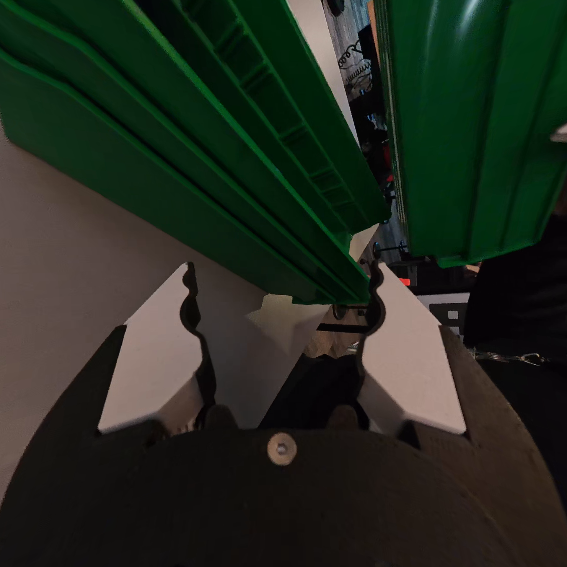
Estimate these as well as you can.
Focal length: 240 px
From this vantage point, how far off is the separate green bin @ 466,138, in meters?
0.159
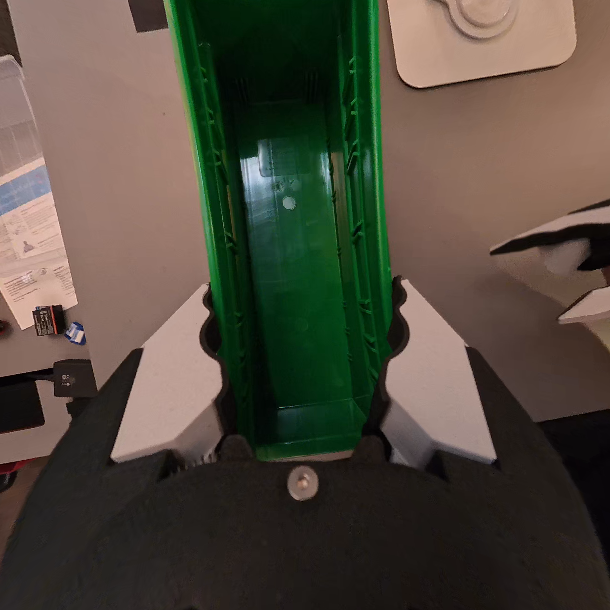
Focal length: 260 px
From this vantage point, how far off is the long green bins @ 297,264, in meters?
0.208
